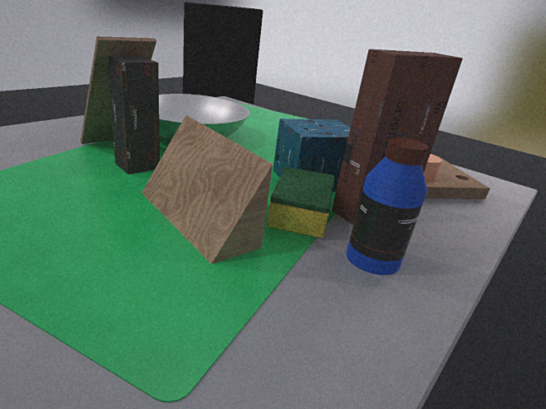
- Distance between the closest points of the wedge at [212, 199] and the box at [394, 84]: 11.7 centimetres
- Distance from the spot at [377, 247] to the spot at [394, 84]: 14.9 centimetres
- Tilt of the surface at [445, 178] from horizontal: 0 deg
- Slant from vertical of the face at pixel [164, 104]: 34 deg
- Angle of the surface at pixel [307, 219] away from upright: 0 deg
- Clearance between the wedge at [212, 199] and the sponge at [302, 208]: 2.8 centimetres
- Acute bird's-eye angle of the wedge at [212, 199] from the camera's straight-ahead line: 42 deg
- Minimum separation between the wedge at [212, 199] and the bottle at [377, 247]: 8.1 centimetres
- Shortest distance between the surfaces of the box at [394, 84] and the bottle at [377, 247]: 3.6 centimetres
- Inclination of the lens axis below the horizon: 26 deg
